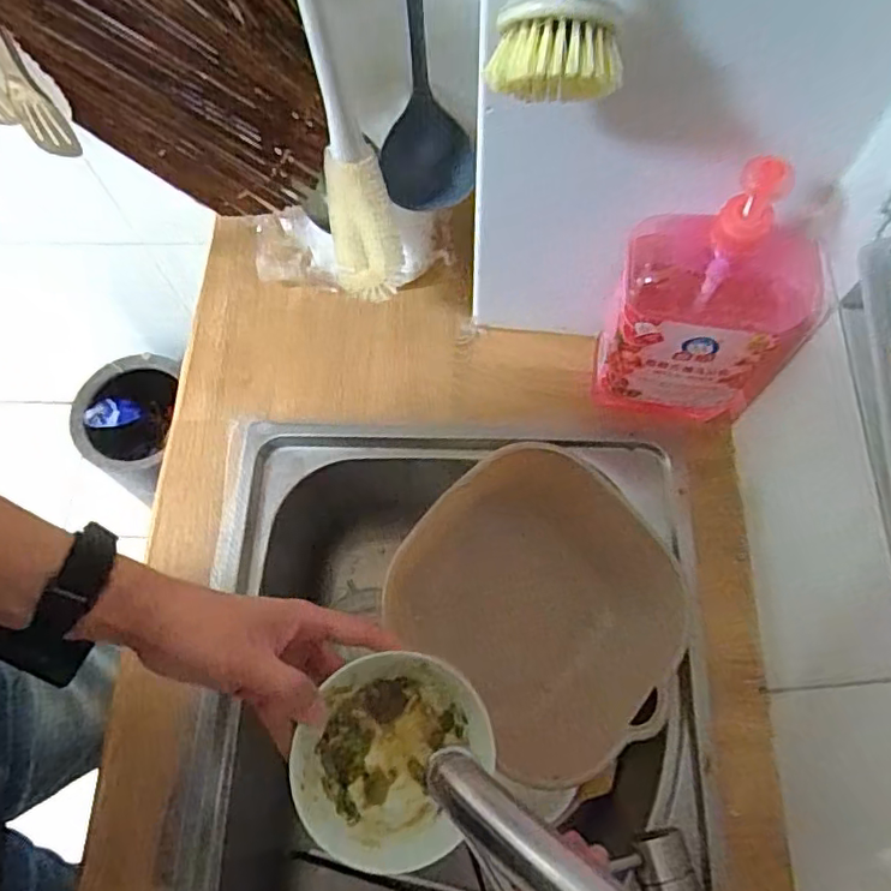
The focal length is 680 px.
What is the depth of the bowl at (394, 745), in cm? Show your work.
Endpoints: (391, 650), (391, 877)
Real span ≈ 14.3 cm
Span in pixels = 877 - 650 = 227 px
Distance = focal length · real span / span in pixels = 680 · 14.3 / 227 = 42.8 cm
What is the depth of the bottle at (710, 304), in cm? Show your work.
Endpoints: (747, 164), (745, 405)
Real span ≈ 19.8 cm
Span in pixels = √((747 - 745)² + (405 - 164)²) = 241 px
Distance = focal length · real span / span in pixels = 680 · 19.8 / 241 = 55.9 cm
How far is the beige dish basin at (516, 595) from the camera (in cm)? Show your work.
Endpoints: (439, 496), (633, 736)
Real span ≈ 27.3 cm
Span in pixels = √((633 - 439)² + (736 - 496)²) = 309 px
Distance = focal length · real span / span in pixels = 680 · 27.3 / 309 = 60.1 cm
